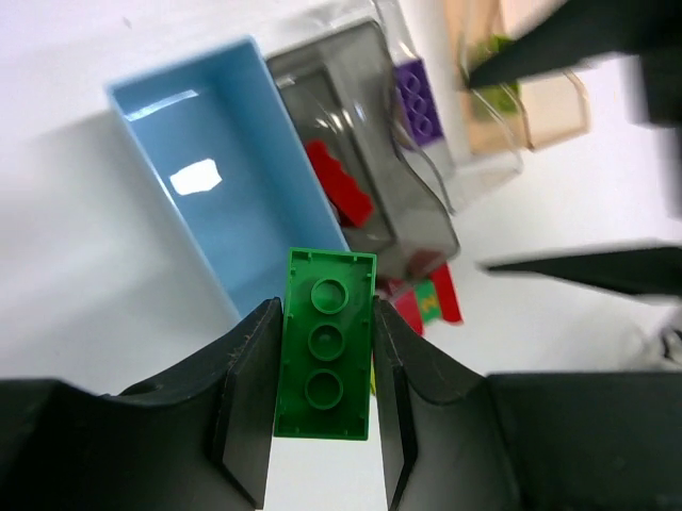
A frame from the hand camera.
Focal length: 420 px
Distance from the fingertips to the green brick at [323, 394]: 3 cm.
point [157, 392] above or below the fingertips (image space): Below.
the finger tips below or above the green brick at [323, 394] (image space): Above.
